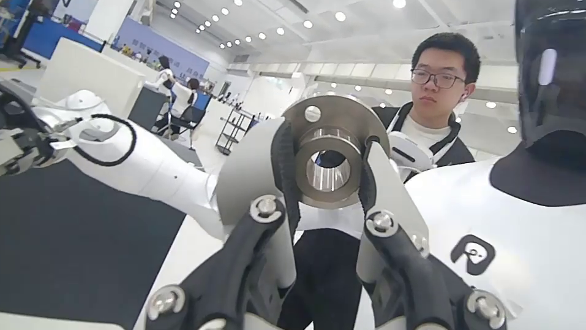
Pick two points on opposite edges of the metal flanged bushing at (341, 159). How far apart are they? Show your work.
Real size ≈ 5.2 cm
Edge pixels: (329, 96), (350, 204)
Size in the image = √((350 - 329)² + (204 - 96)²) = 110 px
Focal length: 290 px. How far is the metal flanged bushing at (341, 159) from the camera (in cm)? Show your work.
Distance = focal length · real size / size in the image = 290 · 5.2 / 110 = 13.7 cm
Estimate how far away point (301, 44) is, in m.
8.00
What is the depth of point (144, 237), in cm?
108.8
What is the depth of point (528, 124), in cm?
33.0
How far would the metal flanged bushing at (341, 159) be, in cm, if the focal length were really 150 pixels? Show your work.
Distance = focal length · real size / size in the image = 150 · 5.2 / 110 = 7.1 cm
